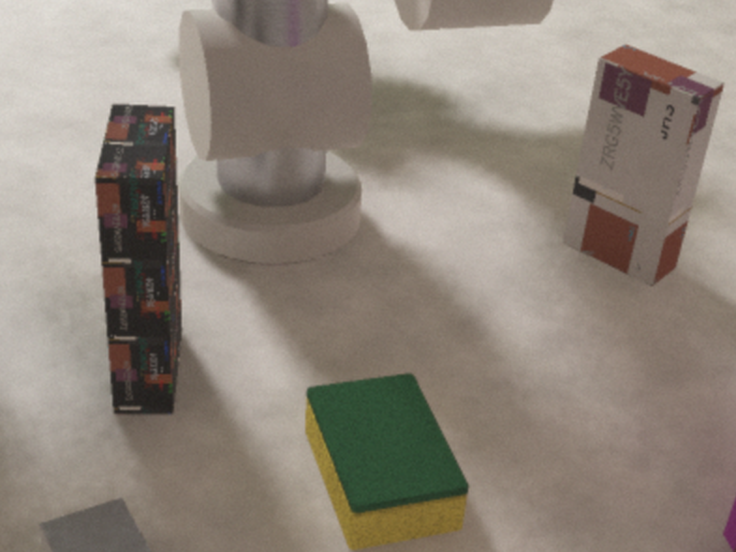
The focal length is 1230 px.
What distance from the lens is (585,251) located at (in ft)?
3.191

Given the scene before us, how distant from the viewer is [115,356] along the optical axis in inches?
29.75

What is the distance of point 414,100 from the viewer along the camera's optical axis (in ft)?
3.855

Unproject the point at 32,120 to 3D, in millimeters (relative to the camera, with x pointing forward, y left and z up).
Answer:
(1085, 285, 132)

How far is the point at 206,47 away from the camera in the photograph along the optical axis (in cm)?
85.4

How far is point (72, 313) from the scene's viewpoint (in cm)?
86.6

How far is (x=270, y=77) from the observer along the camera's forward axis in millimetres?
864

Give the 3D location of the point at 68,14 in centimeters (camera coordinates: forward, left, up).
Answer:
(127.0, 29.7, 26.1)

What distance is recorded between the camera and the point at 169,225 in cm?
73.2

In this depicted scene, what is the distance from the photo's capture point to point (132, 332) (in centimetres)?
74.6

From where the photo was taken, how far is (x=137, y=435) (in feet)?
2.520
